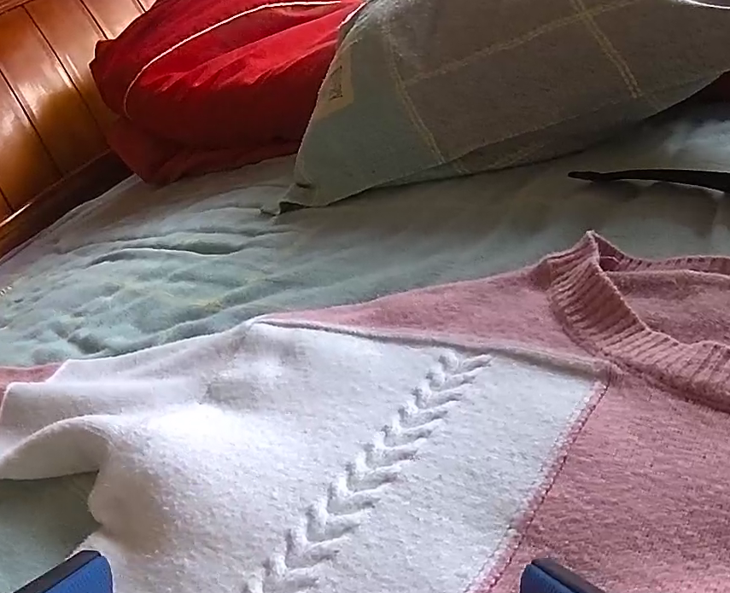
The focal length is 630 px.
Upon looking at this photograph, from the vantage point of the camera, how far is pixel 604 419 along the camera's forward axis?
189 mm

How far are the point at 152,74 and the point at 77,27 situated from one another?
49.0 cm

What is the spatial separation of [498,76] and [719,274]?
25.4 centimetres

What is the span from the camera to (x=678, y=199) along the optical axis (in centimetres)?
32.1

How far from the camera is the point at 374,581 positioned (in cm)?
16.3

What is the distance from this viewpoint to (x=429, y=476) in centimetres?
19.5

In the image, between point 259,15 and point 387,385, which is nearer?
point 387,385

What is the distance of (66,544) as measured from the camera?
0.232 meters

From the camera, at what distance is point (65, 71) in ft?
3.771

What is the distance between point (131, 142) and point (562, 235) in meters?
0.808

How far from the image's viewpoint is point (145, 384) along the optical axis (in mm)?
324

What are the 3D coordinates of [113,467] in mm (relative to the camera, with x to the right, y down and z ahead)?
(-102, 67, 237)

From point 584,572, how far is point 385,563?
57mm

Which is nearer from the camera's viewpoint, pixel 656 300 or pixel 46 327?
pixel 656 300

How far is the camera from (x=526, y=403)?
0.691ft

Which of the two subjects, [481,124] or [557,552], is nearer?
[557,552]

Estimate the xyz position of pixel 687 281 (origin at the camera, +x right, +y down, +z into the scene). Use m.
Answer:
(0.131, -0.011, 0.236)
